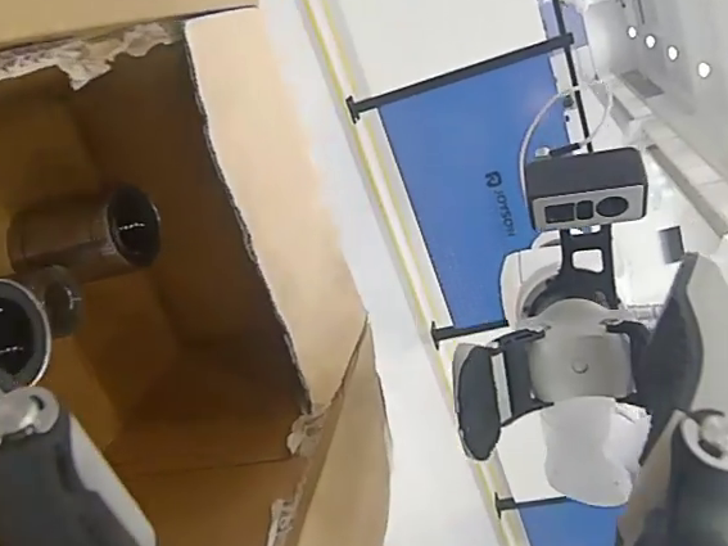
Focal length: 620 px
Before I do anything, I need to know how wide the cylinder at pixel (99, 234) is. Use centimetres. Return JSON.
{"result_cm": 5}
